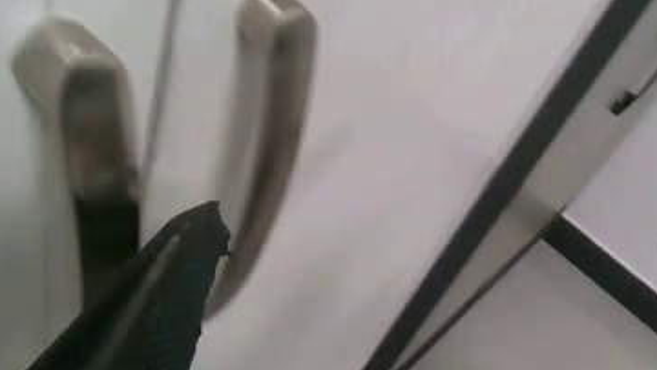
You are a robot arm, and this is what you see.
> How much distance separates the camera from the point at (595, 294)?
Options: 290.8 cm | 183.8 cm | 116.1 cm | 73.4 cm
116.1 cm
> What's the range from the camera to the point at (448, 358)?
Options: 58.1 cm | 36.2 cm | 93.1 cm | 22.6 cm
93.1 cm
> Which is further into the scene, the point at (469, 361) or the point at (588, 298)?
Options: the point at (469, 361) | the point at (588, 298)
the point at (588, 298)
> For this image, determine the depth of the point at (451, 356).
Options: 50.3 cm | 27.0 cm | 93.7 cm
93.7 cm
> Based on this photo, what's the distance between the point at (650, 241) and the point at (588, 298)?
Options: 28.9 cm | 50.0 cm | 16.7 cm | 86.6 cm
16.7 cm
